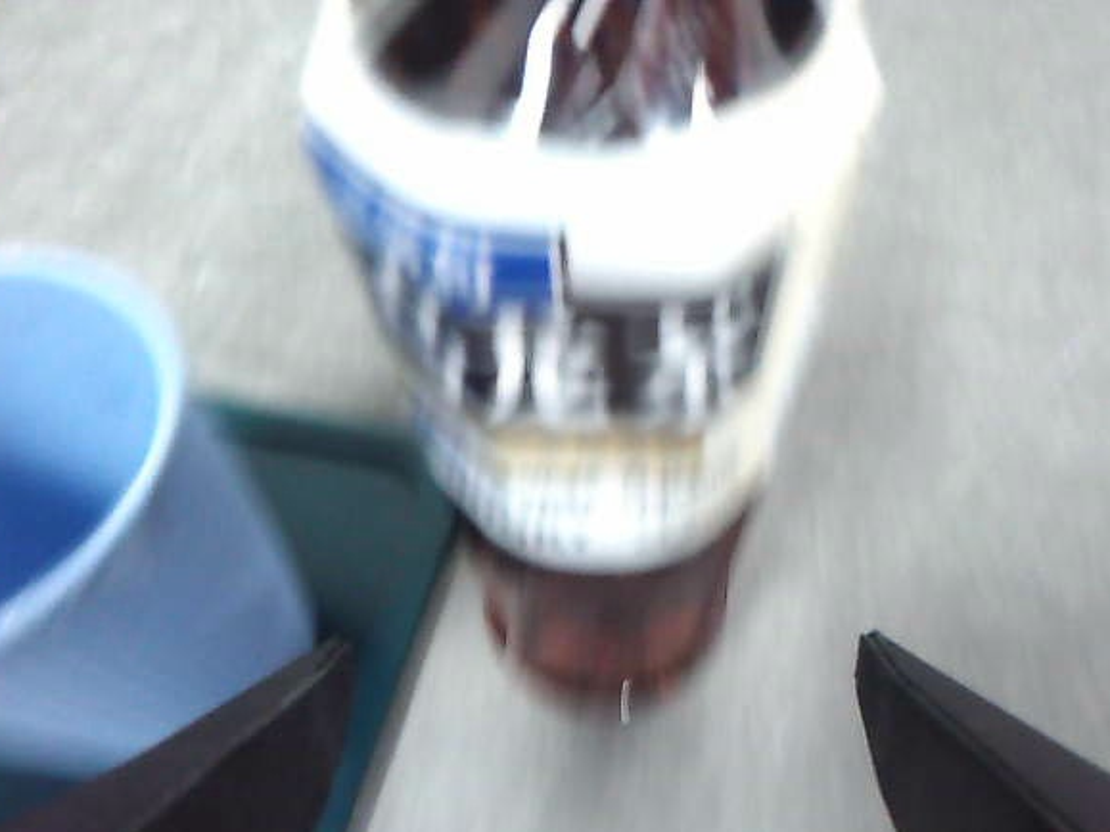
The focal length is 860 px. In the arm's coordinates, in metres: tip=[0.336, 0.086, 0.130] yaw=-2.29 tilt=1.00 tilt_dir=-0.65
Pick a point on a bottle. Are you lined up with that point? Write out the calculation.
Bottle: pixel (585, 192)
Spot straight below the gripper: (645, 829)
Offset right in the image ≈ 0.003 m
Offset up in the image ≈ 0.016 m
Image right, in the arm's axes = (cos(yaw), sin(yaw)) = (cos(-2.29), sin(-2.29)) = (-0.659, -0.752)
Image up, in the arm's axes = (-sin(yaw), cos(yaw)) = (0.752, -0.659)
Move = offset right × image right + offset up × image up = 0.003 × (-0.659, -0.752) + 0.016 × (0.752, -0.659) = (0.010, -0.013) m
New position = tip + move = (0.336, 0.086) + (0.010, -0.013) = (0.346, 0.073) m
Length of the move = √(0.010² + (-0.013)²) = 0.016 m
Lined up (within 0.02 m)? 0.016 < 0.02, so yes
